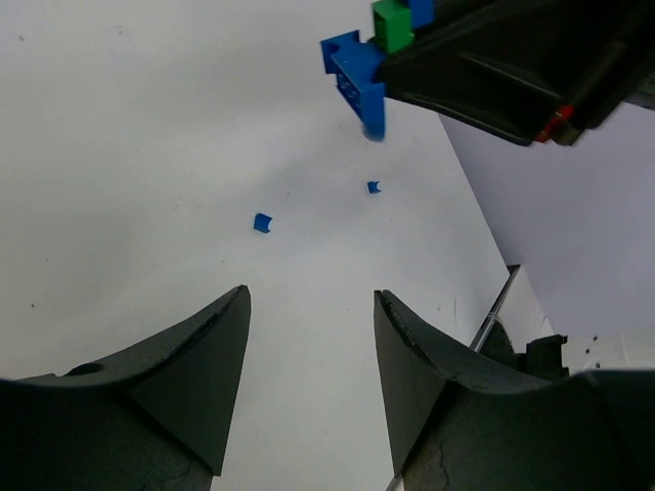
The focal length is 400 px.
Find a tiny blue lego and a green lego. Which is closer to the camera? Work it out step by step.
Tiny blue lego: at (262, 220), depth ≈ 41.7 cm
Green lego: at (392, 17), depth ≈ 14.8 cm
Depths: 14.8 < 41.7
Answer: green lego
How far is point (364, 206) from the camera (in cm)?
54.4
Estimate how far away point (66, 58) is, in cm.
32.5
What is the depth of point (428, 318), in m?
0.585
